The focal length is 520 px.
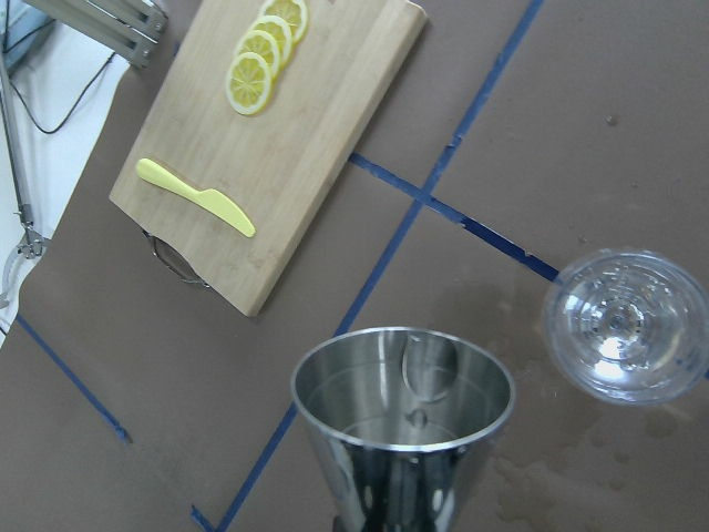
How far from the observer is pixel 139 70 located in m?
0.61

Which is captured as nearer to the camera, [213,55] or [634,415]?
[634,415]

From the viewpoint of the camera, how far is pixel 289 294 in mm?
513

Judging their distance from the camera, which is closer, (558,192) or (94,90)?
(558,192)

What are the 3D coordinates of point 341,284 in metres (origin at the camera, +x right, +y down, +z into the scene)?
(-0.013, 0.015, 0.491)

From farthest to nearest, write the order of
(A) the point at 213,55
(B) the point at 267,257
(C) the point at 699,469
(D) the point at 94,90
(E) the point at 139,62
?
1. (D) the point at 94,90
2. (E) the point at 139,62
3. (A) the point at 213,55
4. (B) the point at 267,257
5. (C) the point at 699,469

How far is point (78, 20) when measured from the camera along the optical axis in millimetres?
520

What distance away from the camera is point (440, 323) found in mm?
450

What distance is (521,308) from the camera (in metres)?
0.42

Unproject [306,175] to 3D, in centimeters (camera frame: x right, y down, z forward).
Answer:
(-4.7, -9.0, 49.5)

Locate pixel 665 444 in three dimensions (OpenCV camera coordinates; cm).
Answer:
(22.7, 12.9, 37.6)

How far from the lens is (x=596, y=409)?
0.40m

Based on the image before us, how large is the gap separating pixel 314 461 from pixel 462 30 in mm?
419

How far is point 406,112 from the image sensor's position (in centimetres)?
47.4

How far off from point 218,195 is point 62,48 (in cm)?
53.3

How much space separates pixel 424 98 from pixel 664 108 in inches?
7.52

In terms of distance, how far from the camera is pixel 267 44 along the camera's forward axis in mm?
507

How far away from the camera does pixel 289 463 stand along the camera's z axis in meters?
0.50

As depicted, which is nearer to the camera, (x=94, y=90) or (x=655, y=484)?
(x=655, y=484)

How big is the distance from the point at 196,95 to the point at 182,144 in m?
0.05

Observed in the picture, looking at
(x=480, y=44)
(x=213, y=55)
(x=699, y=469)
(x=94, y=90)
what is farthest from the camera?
(x=94, y=90)

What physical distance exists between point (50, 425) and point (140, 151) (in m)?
0.36

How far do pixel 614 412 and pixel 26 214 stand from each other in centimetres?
85.6
